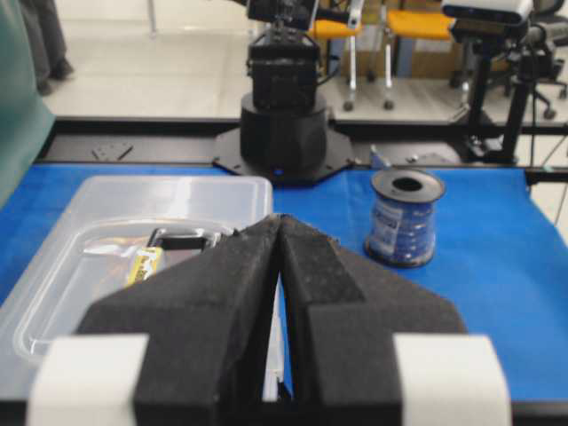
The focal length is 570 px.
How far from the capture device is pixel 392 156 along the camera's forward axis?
0.846m

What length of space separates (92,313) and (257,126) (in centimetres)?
69.5

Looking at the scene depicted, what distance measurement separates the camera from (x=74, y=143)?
0.878m

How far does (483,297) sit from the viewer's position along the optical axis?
104 millimetres

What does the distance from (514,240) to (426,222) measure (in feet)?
0.486

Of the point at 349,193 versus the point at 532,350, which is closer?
the point at 532,350

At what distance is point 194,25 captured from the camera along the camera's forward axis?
4.501 m

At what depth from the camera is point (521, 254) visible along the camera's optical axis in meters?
0.619

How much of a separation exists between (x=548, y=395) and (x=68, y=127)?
0.927 metres

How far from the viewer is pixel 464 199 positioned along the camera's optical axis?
0.725 m

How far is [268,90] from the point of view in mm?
727

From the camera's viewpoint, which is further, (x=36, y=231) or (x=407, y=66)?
(x=407, y=66)

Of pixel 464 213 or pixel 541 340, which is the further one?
pixel 464 213

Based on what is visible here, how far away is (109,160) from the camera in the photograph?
0.826m

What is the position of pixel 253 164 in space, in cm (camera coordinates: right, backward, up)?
(-2.9, -78.6, 6.3)

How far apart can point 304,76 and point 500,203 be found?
0.970 ft

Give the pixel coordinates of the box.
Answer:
(133, 240)

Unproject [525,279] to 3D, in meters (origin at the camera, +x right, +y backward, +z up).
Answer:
(0.047, -0.106, -0.013)
